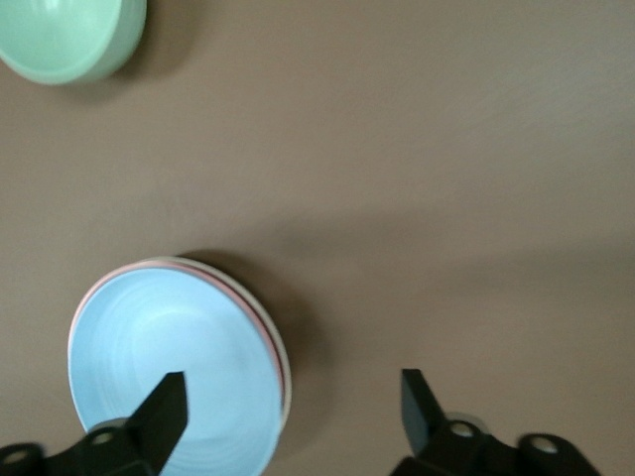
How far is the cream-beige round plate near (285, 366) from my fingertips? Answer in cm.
14.3 cm

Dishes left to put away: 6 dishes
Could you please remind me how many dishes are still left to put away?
There are 6 dishes left to put away.

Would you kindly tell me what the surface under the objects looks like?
It is a plain, smooth-looking brownish-grey surface.

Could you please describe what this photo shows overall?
A stack of round dishes with a light blue one on top, and pink and cream rims showing beneath it, sits on a plain brownish-grey surface. Part of a mint green bowl is visible in the top left corner. Two black gripper fingers reach in from the bottom of the photo.

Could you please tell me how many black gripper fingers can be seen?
There are two black gripper fingers in view.

